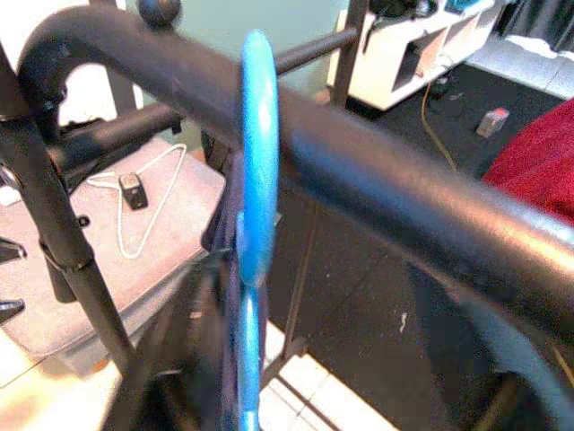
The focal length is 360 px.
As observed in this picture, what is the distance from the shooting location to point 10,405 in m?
0.820

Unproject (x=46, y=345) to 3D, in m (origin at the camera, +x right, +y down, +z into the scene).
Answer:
(-0.404, 0.229, 0.598)

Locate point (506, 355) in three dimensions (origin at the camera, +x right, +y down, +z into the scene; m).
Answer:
(0.039, 0.026, 0.063)

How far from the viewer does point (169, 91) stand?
8.1cm

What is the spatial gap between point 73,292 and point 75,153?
92mm

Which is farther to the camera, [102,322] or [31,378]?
[31,378]

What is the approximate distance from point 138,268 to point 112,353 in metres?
0.467

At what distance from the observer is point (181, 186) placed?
34.35 inches

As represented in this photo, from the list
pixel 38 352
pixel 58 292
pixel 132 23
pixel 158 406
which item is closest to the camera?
pixel 158 406

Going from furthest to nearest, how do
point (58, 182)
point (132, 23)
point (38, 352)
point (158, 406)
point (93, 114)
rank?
point (93, 114) > point (38, 352) > point (58, 182) > point (132, 23) > point (158, 406)

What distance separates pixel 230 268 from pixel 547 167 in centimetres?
124.2

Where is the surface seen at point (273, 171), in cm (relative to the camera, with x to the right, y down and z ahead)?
(-0.2, -0.6, 6.1)

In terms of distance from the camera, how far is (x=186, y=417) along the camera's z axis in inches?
2.62

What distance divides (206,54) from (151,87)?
0.018m

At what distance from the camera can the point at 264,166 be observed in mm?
60

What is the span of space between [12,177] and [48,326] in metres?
0.583

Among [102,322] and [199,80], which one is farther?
[102,322]

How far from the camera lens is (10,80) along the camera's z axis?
0.123m

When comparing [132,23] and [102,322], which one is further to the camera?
[102,322]

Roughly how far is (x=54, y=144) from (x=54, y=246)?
0.176 feet

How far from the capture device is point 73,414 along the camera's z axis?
2.695 ft

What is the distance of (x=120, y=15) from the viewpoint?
8.8 centimetres

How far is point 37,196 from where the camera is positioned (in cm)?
15.4
